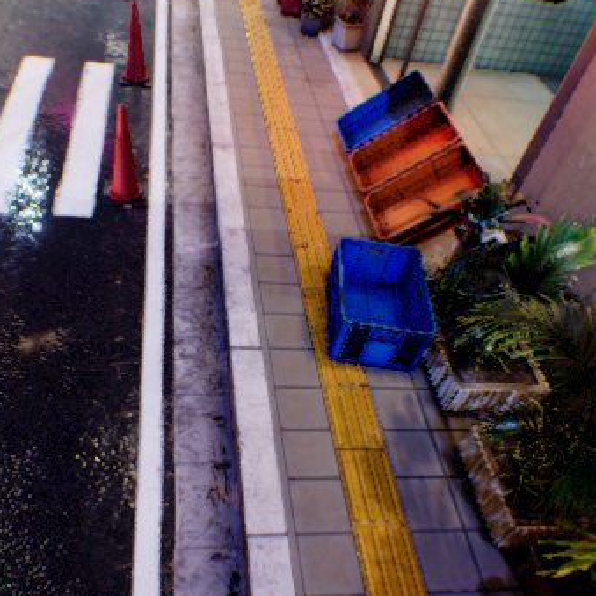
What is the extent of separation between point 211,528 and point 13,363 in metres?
1.82

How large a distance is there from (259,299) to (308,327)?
1.46 feet

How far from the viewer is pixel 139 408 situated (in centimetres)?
363

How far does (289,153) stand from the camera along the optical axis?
237 inches

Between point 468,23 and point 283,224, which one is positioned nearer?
point 283,224

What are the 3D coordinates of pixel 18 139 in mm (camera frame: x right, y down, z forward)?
(-2855, -1576, 5687)

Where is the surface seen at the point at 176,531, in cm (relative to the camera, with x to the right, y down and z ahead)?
(-71, 135, 305)

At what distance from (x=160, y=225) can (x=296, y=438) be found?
256 centimetres

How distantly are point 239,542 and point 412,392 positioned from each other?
1.59m

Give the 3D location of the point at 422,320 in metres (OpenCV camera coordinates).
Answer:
(0.86, 0.19, 4.09)

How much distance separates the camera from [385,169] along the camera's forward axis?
5.77 metres

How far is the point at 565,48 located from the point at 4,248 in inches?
315

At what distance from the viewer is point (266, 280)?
4.52m

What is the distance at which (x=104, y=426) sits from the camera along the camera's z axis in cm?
347

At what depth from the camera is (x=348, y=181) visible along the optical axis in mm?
5846

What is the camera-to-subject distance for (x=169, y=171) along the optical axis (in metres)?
5.78

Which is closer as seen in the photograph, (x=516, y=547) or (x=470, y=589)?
(x=470, y=589)

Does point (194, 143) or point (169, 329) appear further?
point (194, 143)

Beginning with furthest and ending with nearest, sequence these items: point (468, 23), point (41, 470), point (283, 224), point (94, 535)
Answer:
point (468, 23)
point (283, 224)
point (41, 470)
point (94, 535)

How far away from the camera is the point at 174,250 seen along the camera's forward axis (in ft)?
16.0

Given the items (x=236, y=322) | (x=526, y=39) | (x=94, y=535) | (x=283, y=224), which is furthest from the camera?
(x=526, y=39)

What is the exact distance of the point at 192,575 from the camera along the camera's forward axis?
9.47 feet

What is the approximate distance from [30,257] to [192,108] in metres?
3.11
